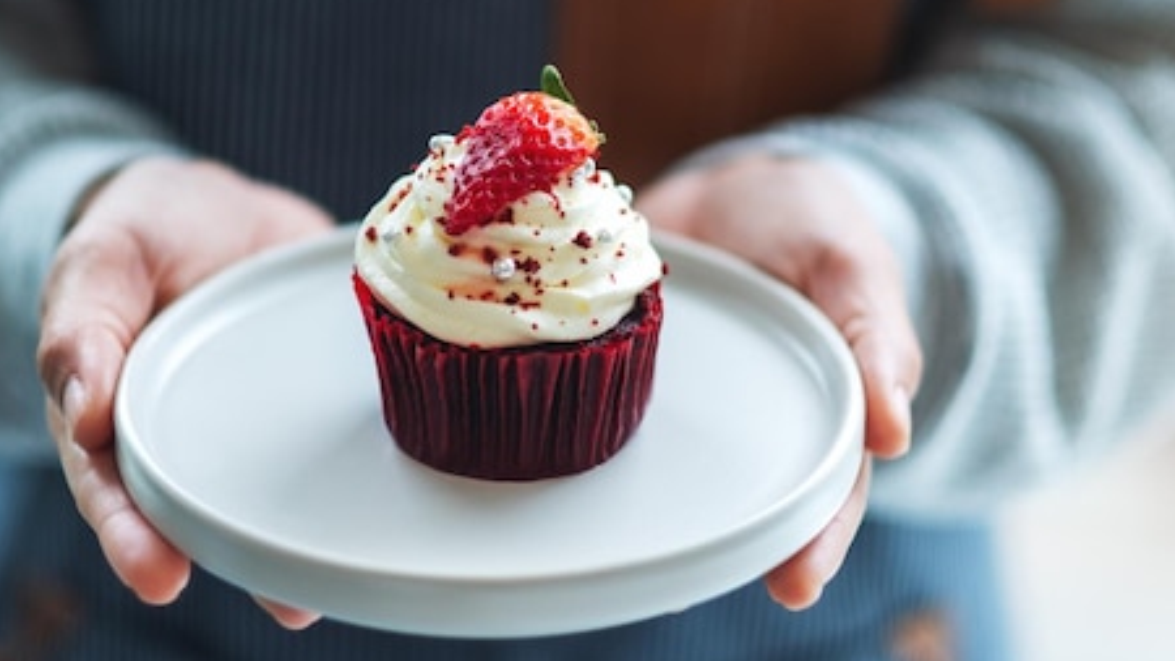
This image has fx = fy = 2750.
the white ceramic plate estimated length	16.3cm
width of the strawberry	2.3cm
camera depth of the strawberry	62.8cm
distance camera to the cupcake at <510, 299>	63.0cm
